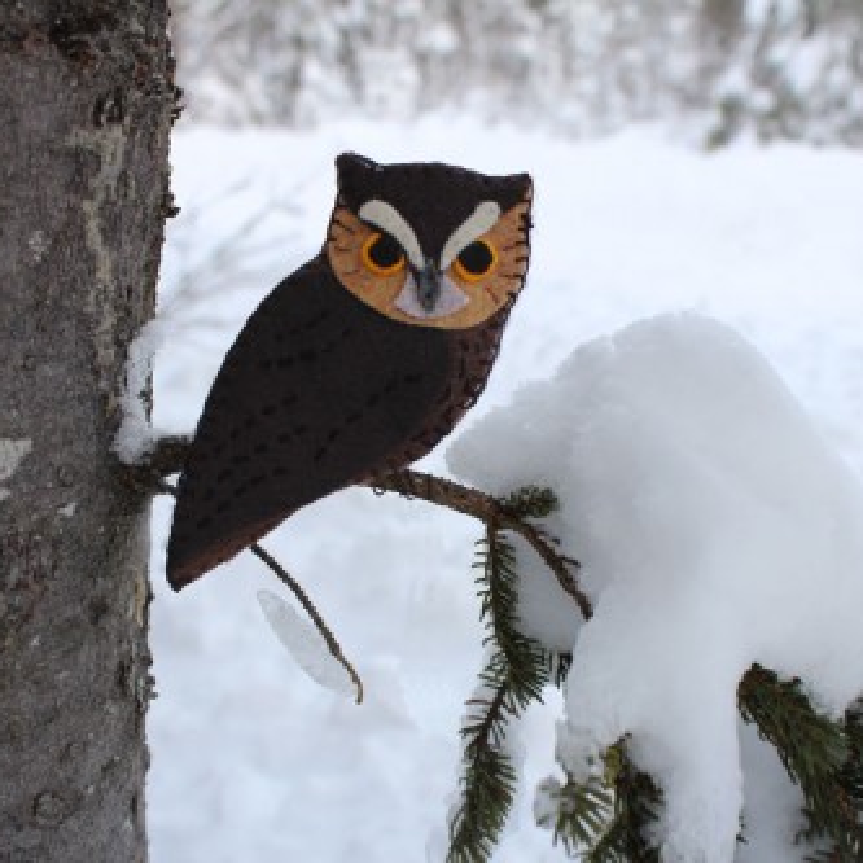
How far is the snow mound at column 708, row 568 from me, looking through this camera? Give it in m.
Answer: Approximately 0.466m.
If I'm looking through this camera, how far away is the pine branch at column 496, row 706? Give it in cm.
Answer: I'd estimate 50.5cm.
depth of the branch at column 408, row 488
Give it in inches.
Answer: Roughly 19.6in.
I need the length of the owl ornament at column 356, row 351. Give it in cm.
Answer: I'd say 13.8cm.
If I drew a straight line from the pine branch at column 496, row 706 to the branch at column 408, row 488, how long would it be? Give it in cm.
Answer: 6.6cm or so.
